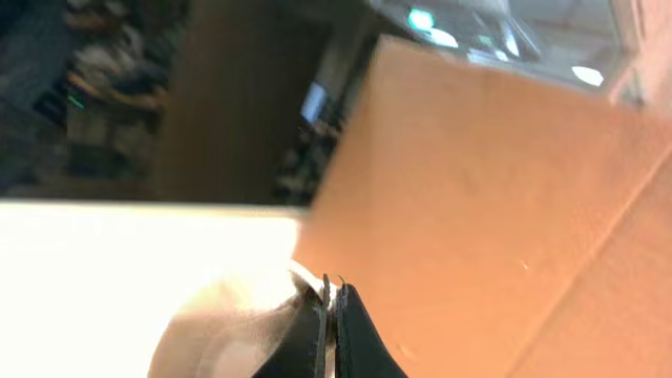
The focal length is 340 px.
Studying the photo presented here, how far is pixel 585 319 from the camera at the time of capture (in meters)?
0.374

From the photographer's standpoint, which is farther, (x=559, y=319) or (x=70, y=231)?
(x=70, y=231)

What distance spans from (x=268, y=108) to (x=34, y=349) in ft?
1.727

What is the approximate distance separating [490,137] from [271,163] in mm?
432

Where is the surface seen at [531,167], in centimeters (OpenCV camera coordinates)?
(24.0, -2.4, 40.9)

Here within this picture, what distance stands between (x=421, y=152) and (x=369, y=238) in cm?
16.3

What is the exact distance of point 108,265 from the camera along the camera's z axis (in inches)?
19.69

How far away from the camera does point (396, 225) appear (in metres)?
0.529

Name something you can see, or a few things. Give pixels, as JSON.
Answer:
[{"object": "white cloth", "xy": [227, 314]}]

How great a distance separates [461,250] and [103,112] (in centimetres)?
59.4

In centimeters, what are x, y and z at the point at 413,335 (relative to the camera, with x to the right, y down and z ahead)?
(11.9, 22.0, 50.5)

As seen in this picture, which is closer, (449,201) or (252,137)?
(449,201)

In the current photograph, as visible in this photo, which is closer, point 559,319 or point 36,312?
point 559,319

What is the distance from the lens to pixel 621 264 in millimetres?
354

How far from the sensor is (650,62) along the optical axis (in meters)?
2.208

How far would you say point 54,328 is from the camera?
49.1 centimetres

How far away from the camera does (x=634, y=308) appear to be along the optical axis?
349mm

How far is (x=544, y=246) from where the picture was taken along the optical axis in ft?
1.311
